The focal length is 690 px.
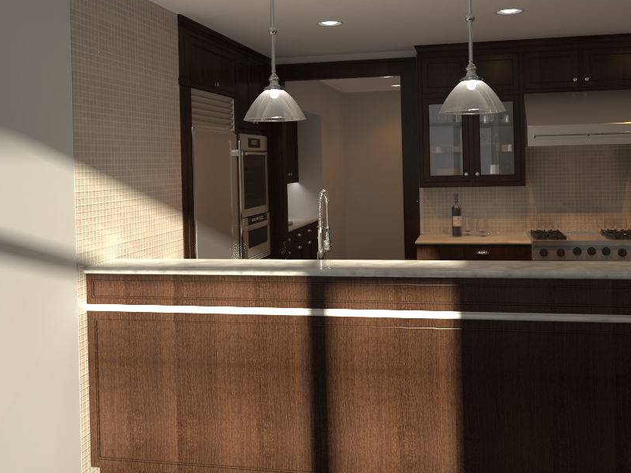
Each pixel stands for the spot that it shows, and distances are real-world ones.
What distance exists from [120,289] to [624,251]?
152 inches

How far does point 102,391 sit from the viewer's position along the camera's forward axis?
355cm

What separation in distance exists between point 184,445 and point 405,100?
3.89 metres

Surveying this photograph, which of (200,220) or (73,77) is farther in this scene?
(200,220)

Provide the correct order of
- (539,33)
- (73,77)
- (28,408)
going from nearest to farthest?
1. (28,408)
2. (73,77)
3. (539,33)

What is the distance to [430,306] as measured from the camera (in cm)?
313

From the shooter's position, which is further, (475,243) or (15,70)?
(475,243)

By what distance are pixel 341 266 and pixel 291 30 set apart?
2.52m

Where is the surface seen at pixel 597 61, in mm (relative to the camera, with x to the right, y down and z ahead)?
(2364, -1460, 5616)

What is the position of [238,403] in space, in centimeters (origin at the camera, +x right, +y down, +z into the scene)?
(-36, 79, 340)

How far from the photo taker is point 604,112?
546 cm

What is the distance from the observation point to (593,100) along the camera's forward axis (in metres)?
5.57

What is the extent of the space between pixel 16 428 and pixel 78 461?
56cm

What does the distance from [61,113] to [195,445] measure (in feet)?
5.62

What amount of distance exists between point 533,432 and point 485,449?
0.73 feet

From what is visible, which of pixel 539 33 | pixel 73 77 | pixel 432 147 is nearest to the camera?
pixel 73 77

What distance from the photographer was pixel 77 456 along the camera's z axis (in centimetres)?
348

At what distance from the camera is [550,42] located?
223 inches

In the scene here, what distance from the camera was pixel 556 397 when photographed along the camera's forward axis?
3.06 metres

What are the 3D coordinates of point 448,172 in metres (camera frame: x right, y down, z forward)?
(1.16, -0.56, 6.00)

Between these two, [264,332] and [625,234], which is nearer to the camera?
[264,332]

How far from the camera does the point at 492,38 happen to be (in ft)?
18.5

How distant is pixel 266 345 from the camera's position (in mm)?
3333
